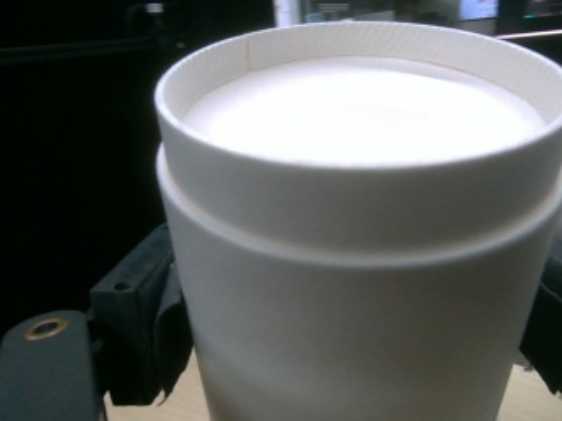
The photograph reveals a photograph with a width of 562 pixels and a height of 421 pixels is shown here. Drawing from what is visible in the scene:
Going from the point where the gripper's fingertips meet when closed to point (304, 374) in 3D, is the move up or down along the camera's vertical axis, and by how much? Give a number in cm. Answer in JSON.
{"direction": "down", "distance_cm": 1.8}

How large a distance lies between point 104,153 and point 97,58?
269mm

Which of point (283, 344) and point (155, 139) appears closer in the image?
point (283, 344)

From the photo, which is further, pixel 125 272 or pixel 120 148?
pixel 120 148

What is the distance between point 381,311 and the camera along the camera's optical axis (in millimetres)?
48

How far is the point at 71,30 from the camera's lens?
110.0 cm

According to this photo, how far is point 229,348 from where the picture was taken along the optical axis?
6.1 centimetres

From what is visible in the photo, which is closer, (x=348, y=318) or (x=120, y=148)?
(x=348, y=318)

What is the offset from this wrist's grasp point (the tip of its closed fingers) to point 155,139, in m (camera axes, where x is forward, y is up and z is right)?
(1.159, 0.238, -0.422)

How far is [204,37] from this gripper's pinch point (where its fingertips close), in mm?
1338

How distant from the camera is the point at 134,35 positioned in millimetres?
1210

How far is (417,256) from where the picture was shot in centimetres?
4.5

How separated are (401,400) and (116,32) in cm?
135.0

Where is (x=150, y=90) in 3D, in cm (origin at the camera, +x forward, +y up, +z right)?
(124.4, 38.3, -41.3)

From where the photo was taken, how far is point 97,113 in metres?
1.136

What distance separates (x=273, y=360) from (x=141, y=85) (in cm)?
131.0

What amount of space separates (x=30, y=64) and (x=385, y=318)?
1218mm

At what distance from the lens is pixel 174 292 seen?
0.073 metres

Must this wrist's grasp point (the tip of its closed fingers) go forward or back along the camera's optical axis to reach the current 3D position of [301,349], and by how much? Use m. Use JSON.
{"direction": "back", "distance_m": 0.058}

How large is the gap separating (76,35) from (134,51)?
15.3cm

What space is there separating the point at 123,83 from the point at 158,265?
4.135 feet

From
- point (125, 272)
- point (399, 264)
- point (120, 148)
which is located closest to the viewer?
point (399, 264)

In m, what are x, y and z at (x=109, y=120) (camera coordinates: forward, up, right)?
(1.161, 0.267, -0.502)

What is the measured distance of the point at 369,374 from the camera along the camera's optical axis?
0.177ft

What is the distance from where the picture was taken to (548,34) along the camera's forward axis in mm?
1500

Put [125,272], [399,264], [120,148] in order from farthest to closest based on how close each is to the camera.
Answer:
[120,148], [125,272], [399,264]

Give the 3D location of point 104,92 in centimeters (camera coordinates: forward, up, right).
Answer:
(114.6, 34.5, -51.1)
